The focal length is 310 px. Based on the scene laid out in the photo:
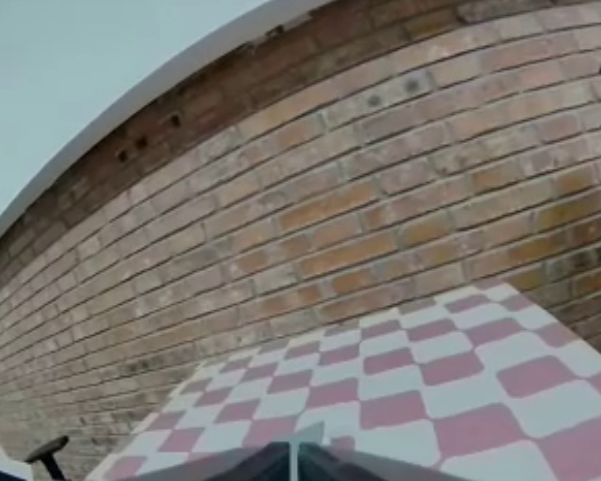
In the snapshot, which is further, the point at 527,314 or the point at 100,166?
the point at 100,166

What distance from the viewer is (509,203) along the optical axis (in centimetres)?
60.6

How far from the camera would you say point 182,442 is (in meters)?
0.433

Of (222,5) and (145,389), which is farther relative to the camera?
(145,389)

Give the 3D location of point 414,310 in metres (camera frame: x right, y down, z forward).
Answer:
(0.245, 0.146, 0.635)

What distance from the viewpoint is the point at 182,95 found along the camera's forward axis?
0.734 meters

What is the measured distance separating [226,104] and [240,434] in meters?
0.694

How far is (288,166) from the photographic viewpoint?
70.3 cm

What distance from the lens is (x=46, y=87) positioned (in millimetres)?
677

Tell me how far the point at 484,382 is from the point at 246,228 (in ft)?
1.915

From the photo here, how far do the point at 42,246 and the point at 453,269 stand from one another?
1.289m

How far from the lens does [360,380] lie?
44.7 cm

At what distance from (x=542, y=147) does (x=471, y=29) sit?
29.0cm

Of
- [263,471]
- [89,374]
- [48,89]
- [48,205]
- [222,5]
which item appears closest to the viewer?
[263,471]

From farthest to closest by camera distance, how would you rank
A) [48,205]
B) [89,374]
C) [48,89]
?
[89,374], [48,205], [48,89]

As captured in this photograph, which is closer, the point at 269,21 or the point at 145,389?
the point at 269,21

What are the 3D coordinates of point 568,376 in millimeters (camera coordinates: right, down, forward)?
(308, 143, 270)

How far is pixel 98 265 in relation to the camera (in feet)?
2.863

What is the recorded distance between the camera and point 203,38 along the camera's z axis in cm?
56.5

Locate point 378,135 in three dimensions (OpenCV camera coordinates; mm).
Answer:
(166, -226, 651)

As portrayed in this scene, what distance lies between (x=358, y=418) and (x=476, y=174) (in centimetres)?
53.9

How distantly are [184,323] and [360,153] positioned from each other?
0.637m

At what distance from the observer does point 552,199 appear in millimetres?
582
